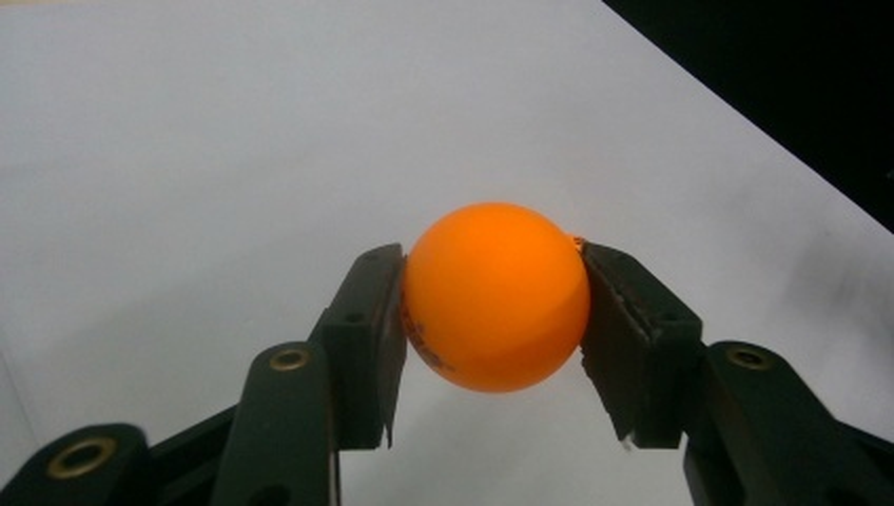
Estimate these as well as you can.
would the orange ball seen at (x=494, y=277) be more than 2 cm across yes
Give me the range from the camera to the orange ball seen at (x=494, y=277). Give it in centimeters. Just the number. 7.1
